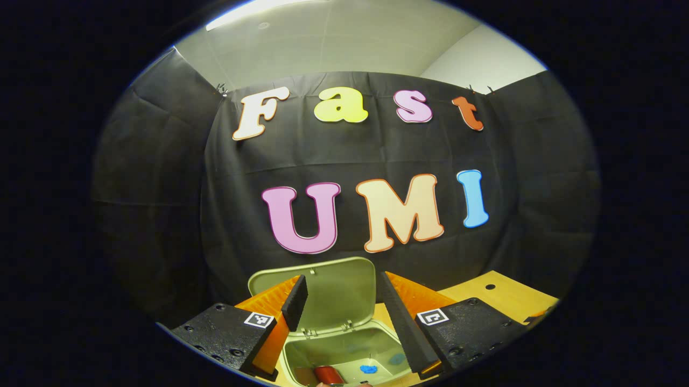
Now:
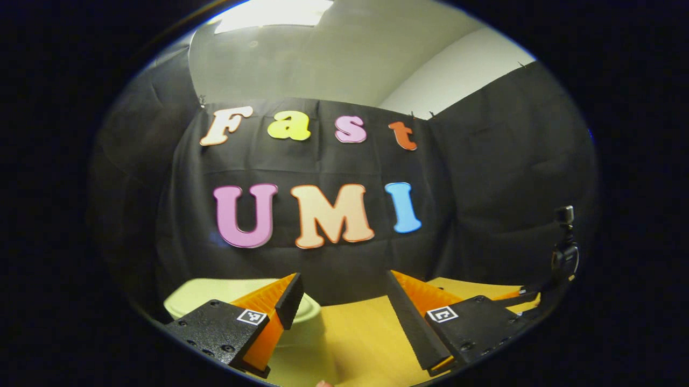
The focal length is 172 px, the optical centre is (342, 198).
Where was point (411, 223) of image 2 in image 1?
[479, 217]
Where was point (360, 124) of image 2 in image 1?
[423, 100]
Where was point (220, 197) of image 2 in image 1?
[272, 201]
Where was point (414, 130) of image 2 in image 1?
[477, 106]
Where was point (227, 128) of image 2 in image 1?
[262, 116]
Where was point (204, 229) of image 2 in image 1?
[257, 235]
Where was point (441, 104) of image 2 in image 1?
[495, 78]
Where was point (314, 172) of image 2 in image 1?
[379, 161]
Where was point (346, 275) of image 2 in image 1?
[412, 274]
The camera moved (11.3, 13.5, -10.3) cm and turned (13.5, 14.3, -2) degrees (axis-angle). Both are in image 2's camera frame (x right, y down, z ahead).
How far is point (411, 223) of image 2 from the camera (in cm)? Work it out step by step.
Same point in image 1: (479, 217)
Lens distortion: too large to triangulate
Estimated depth ≈ 82.2 cm
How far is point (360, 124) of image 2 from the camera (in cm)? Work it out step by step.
Same point in image 1: (423, 100)
Lens distortion: too large to triangulate
Estimated depth ≈ 92.4 cm
